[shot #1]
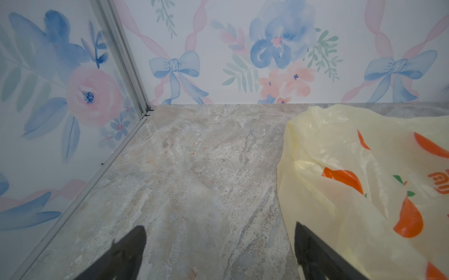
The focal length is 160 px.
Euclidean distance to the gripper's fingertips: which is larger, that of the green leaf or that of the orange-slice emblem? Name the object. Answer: the green leaf
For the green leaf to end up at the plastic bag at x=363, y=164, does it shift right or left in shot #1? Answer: right
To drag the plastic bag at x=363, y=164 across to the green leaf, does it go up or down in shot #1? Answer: up
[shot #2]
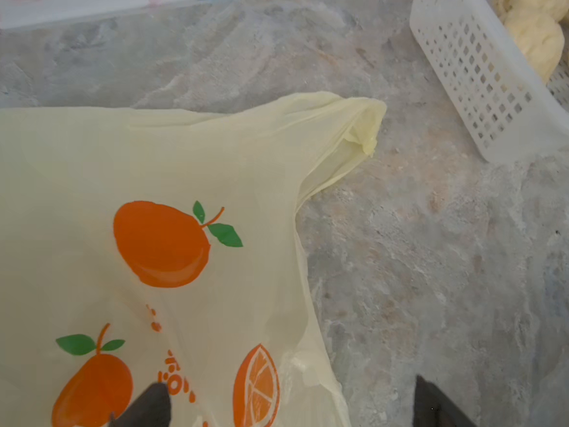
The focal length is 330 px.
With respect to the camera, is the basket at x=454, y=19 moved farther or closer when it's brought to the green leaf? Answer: closer
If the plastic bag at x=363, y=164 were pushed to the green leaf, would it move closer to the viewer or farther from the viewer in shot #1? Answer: farther
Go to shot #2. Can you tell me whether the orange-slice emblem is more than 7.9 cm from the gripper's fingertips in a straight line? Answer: yes
